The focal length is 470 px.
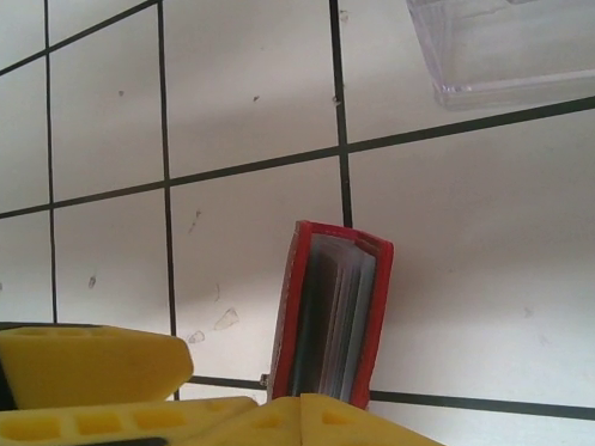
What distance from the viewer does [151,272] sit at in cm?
24.9

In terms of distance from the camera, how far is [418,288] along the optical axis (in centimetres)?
17.9

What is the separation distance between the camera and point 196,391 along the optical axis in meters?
0.229

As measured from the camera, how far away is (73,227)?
283 mm

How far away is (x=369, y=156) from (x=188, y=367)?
0.107m

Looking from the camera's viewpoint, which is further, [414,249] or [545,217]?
[414,249]

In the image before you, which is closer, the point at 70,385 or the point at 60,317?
the point at 70,385

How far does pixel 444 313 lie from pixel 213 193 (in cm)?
12.1

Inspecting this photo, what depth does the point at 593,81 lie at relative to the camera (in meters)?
0.155

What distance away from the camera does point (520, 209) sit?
0.163 meters

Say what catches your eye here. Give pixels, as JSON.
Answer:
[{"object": "cards", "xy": [335, 316]}]

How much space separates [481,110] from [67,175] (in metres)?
0.238

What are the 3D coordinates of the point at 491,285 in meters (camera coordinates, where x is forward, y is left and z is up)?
(0.166, -0.068, -0.022)

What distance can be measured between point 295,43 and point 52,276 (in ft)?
0.676

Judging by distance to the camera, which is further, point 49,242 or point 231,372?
point 49,242

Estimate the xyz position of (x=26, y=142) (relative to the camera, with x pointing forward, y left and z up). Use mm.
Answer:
(311, 179, 53)

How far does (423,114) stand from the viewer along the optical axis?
0.598 feet

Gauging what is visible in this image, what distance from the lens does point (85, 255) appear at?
276 millimetres
